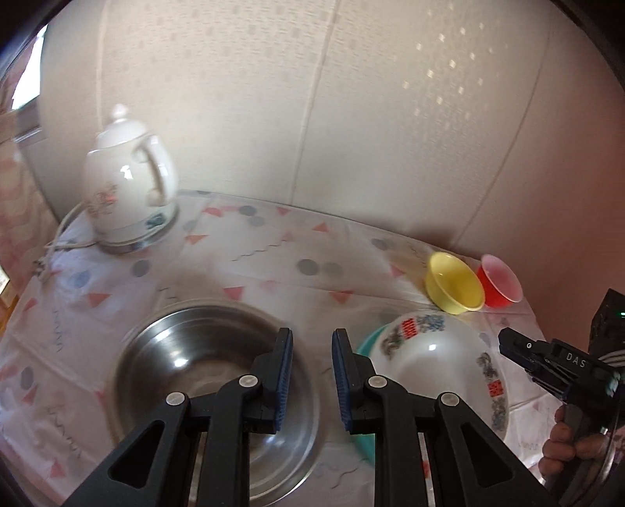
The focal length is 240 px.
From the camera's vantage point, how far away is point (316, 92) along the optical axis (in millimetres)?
276

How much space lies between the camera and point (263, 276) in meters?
0.295

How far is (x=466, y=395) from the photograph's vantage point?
0.212m

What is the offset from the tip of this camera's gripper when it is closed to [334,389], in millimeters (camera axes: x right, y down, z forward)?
(24, 81, 87)

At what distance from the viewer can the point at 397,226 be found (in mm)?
460

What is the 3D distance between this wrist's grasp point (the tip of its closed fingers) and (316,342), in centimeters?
12.6

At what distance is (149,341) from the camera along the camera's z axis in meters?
0.166

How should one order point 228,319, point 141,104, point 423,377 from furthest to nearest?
1. point 141,104
2. point 423,377
3. point 228,319

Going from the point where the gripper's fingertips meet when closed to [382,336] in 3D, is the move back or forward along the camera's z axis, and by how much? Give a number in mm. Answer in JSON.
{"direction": "forward", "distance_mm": 83}

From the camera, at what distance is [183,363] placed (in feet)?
0.634

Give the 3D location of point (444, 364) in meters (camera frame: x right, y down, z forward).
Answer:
(0.158, 0.110, 0.238)

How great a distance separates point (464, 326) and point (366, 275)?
15.5 cm

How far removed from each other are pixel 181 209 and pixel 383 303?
34.6cm

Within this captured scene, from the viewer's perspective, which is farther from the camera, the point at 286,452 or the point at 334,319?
the point at 334,319

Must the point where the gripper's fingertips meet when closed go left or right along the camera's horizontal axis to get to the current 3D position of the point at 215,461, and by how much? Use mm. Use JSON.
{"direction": "left", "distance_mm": 24}

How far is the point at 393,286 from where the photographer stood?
1.100 ft

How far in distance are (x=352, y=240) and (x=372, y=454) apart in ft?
1.012

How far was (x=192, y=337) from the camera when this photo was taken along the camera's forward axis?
7.62 inches

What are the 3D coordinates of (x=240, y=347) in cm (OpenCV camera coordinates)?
(-6.4, 6.9, 20.5)

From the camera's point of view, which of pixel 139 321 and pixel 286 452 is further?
pixel 139 321

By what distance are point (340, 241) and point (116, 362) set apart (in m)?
0.338

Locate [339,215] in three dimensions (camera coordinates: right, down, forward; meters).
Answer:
(0.054, -0.106, 0.441)

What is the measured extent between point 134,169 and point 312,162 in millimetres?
270

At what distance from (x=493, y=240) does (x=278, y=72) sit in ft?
1.959

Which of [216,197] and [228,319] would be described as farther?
[216,197]

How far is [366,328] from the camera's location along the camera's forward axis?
0.276 metres

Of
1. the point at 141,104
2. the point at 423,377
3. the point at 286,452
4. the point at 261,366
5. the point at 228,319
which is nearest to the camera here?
the point at 261,366
